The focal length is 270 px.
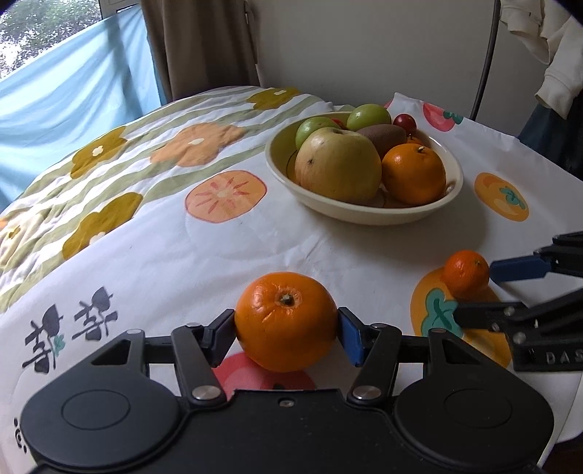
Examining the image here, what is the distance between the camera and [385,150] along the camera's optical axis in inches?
9.26

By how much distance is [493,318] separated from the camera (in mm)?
126

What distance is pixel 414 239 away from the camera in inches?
8.51

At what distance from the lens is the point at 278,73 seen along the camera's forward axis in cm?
116.8

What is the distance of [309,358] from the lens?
126mm

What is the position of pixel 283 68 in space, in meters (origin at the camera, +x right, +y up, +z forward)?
(-0.021, 0.910, 1.121)

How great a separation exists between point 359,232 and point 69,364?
271 mm

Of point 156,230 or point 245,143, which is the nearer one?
point 156,230

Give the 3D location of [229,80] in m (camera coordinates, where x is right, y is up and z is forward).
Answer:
(-0.319, 0.946, 1.255)

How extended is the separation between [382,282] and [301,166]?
111 millimetres

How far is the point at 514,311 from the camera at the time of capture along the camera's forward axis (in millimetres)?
111

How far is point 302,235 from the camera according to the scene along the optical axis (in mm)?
226

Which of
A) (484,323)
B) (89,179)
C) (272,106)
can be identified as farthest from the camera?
(272,106)

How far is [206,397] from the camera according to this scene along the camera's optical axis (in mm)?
59

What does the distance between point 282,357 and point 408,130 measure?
279 millimetres

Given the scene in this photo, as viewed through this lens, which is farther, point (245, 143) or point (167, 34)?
point (167, 34)

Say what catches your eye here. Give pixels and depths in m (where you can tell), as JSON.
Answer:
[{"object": "plain off-white wall", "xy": [364, 47], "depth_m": 0.755}, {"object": "pale blue sheet", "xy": [69, 87]}, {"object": "daylit window", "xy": [47, 32]}, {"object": "brown curtain", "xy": [196, 43], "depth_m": 1.004}]

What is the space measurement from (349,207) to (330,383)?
120 mm
